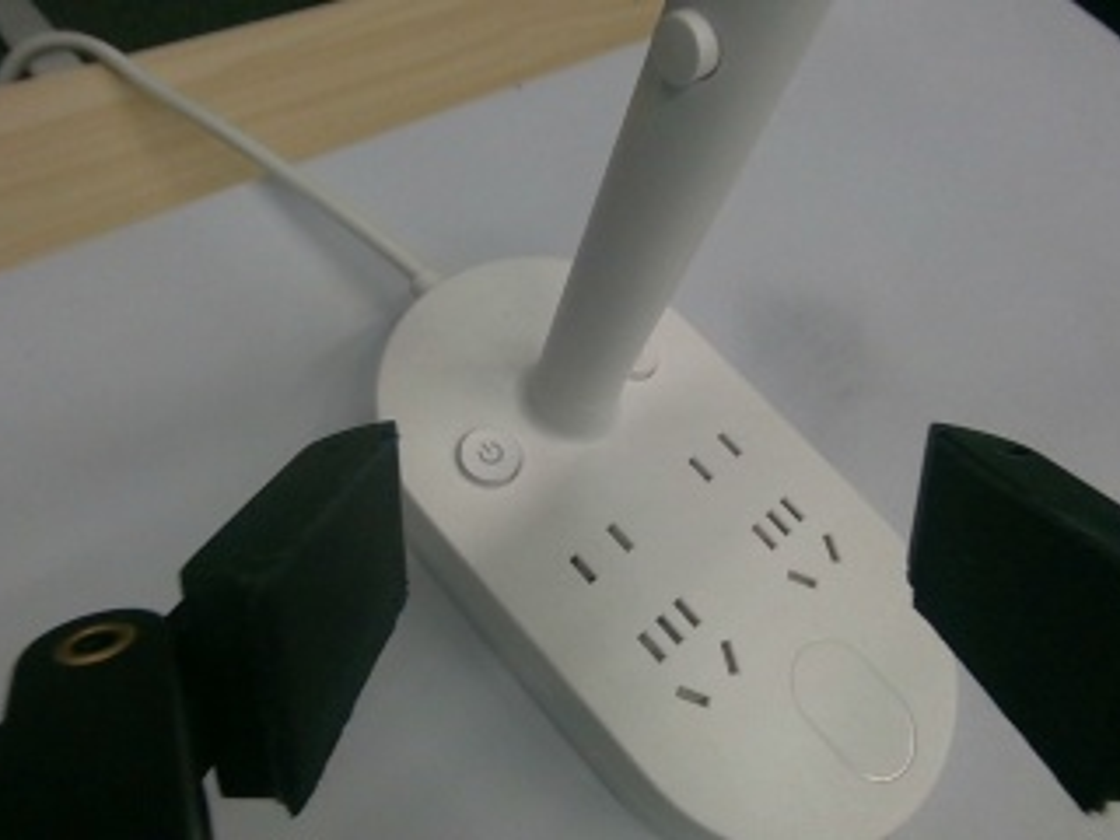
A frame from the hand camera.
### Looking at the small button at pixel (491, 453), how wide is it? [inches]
About 0.6 inches, judging by the image.

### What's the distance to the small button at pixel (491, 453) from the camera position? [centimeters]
Maybe 18.8 centimeters.

